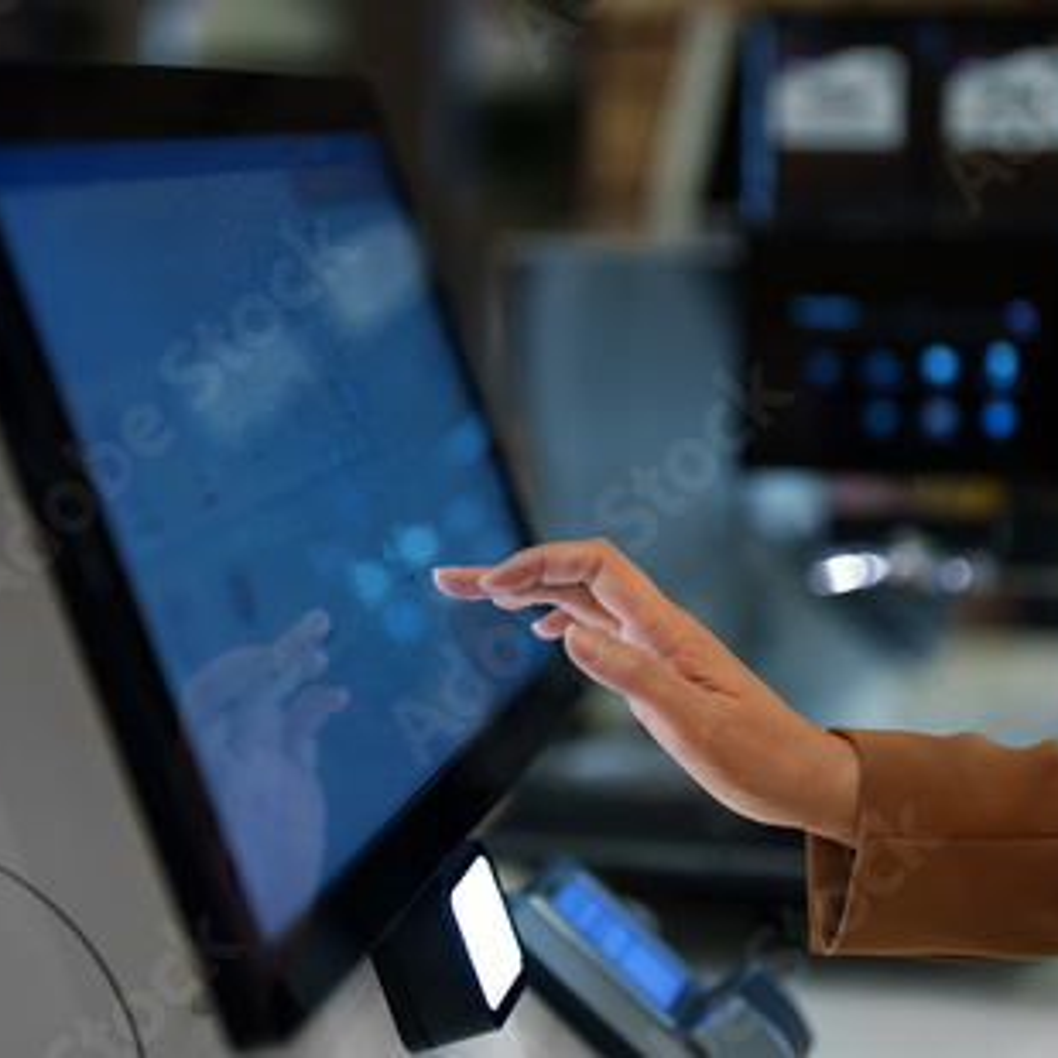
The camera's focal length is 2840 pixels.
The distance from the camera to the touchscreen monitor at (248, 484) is 42.3 in.
